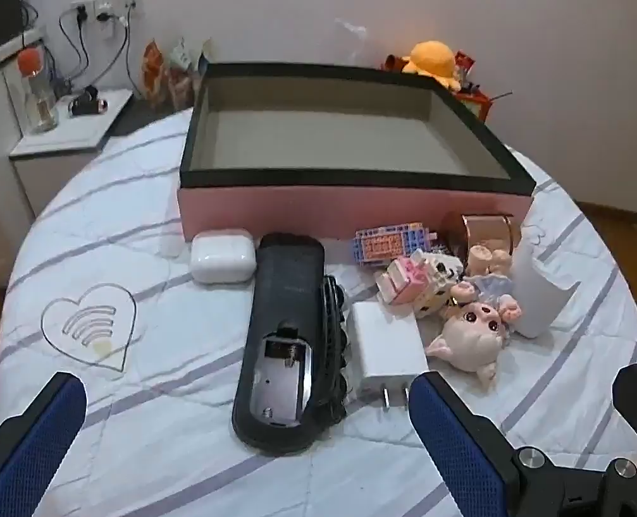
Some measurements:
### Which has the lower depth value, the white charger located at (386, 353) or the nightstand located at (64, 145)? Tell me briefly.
The white charger, I think.

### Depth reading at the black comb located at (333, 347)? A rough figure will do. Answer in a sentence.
That's 21 centimetres.

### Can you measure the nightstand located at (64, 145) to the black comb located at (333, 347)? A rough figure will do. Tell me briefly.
roughly 101 centimetres

